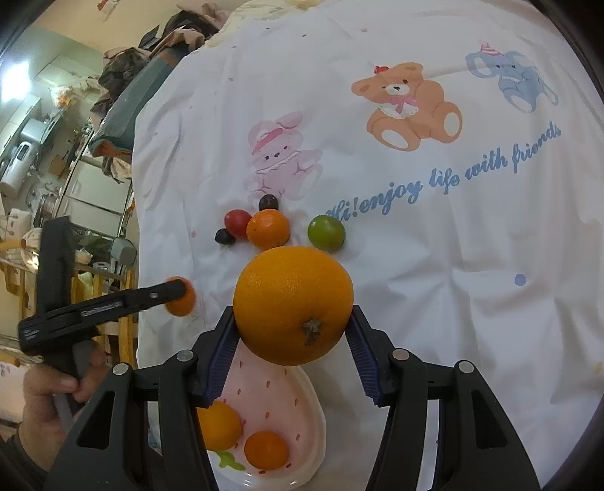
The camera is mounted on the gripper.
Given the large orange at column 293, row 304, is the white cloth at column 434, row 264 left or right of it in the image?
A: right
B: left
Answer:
A: right
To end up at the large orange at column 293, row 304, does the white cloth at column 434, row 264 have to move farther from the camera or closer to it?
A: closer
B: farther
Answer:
A: closer
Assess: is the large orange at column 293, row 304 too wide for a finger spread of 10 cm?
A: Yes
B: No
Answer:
B: No
